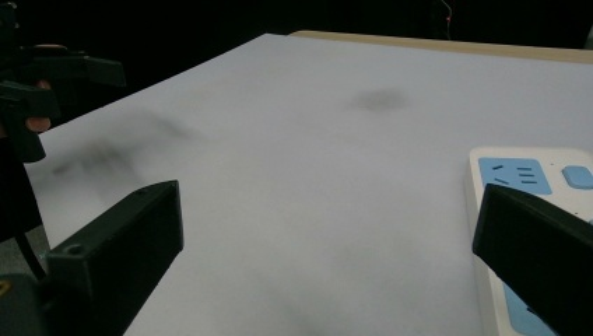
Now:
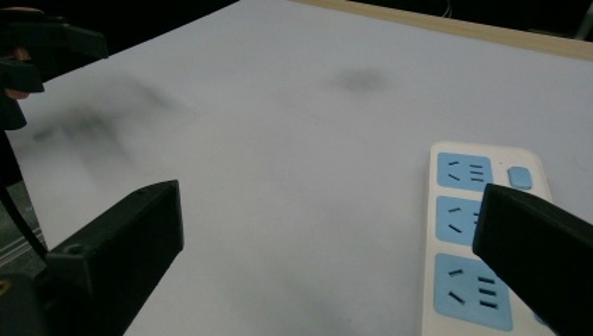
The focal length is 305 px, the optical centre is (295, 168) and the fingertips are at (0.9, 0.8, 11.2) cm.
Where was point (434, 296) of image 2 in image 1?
[509, 316]
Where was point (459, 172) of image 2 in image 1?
[506, 176]
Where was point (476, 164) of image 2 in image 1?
[524, 167]
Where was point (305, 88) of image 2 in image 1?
[323, 111]
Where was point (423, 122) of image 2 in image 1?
[452, 133]
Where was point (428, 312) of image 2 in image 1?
[505, 334]
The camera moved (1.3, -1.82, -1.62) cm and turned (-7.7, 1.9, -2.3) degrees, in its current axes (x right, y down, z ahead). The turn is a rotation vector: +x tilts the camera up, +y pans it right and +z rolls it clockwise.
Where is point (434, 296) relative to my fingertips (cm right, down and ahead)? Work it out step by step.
Match in image 1: (509, 316)
Lens distortion: small
With the camera's turn undone = (509, 316) rotated by (7.7, -1.9, 2.3) degrees = (478, 273)
Parallax in x = 478 - 434 = 44 px
Pixels from centre = 478 - 295 = 183 px
Depth = (focal length · move right - pixels from centre · move ahead) / parallax = (305 · 1.3 - 183 · (-1.62)) / 44 = (396.5 - (-296.46)) / 44 = 692.96 / 44 = 15.7 cm
Right of the camera = (x - centre x) · depth / focal length = (434 - 295) · 15.7 / 305 = 7.2 cm
Down from the camera = (y - centre y) · depth / focal length = (296 - 168) · 15.7 / 305 = 6.6 cm
From the fingertips = (right, down, depth) - fingertips = (7.2, 6.6, 15.7) - (0.9, 0.8, 11.2) = (6.3, 5.8, 4.5) cm
Would the fingertips close on that exact spot? no
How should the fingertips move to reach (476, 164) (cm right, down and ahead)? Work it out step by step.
Match in image 1: (524, 167)
Lens distortion: small
With the camera's turn undone = (524, 167) rotated by (7.7, -1.9, 2.3) degrees = (511, 135)
Parallax in x = 511 - 476 = 35 px
Pixels from centre = 511 - 295 = 216 px
Depth = (focal length · move right - pixels from centre · move ahead) / parallax = (305 · 1.3 - 216 · (-1.62)) / 35 = (396.5 - (-349.92)) / 35 = 746.42 / 35 = 21.3 cm
Right of the camera ≈ 12.8 cm
Down from the camera ≈ -0.3 cm
From the fingertips = (right, down, depth) - fingertips = (12.8, -0.3, 21.3) - (0.9, 0.8, 11.2) = (11.9, -1.1, 10.1) cm
Would the fingertips close on that exact spot? no
